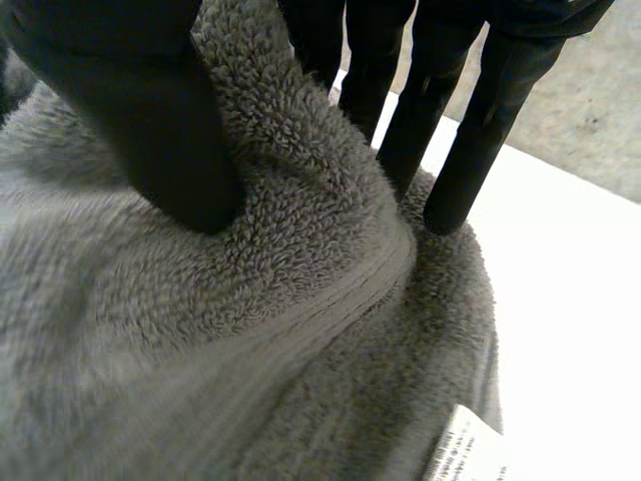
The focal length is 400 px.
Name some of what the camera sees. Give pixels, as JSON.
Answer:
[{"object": "white label", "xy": [466, 451]}, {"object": "grey towel", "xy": [300, 300]}]

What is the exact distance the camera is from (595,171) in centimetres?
57.1

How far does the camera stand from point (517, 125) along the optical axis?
609 millimetres

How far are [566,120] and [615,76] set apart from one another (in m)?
0.075

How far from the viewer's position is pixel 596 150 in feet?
1.849

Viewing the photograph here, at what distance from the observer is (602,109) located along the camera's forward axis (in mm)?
546

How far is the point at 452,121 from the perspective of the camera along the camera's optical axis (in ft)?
2.111

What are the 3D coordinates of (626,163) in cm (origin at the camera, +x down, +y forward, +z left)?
(-10.3, 54.9, -43.5)

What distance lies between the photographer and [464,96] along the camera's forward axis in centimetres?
63.8

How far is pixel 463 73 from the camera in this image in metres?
0.630

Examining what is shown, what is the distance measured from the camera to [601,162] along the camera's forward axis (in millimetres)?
564

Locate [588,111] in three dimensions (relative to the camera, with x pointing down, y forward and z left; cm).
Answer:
(-17.9, 55.6, -38.6)
